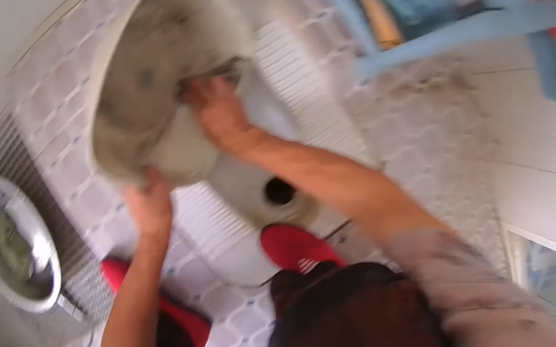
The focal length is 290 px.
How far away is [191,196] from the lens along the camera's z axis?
0.499 meters

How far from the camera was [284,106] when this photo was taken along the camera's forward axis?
49.9 cm

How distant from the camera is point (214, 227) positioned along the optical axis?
50.7cm

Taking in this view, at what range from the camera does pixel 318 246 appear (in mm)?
499

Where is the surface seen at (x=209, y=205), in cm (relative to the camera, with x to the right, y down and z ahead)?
(-12.3, 5.8, 50.5)

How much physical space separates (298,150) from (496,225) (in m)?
0.770

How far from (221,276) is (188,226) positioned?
111 mm

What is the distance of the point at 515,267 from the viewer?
0.741 metres

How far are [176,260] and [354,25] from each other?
1.742 feet

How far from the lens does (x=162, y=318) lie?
432 millimetres

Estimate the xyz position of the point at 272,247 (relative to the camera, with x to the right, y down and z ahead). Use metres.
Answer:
(-0.011, 0.132, 0.506)

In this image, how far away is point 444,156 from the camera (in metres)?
0.551

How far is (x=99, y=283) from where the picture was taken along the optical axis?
0.582 m

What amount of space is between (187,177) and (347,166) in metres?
0.256

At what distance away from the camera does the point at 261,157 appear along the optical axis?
1.347 feet

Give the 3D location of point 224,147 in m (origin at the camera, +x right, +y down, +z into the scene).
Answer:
(-0.082, -0.039, 0.438)
